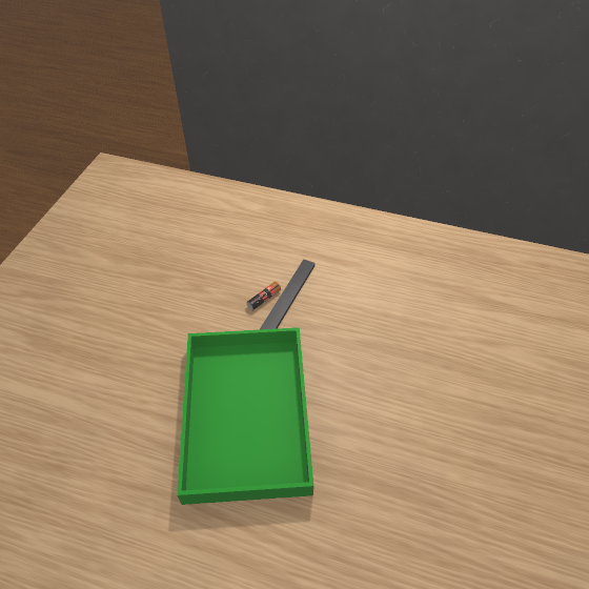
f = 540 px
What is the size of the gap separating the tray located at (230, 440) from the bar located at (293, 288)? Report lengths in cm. 0.4
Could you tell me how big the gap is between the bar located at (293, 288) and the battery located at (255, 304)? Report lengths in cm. 0.5
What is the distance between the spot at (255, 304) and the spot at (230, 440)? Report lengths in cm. 18.3
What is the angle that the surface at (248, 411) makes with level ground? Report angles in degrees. 0
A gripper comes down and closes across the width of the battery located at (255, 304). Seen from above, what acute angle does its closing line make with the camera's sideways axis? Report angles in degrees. 45
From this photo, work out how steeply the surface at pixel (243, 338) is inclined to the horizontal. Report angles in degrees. 88
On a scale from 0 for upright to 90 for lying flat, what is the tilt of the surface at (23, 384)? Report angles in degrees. 90
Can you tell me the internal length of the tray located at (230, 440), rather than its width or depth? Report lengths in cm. 18.5
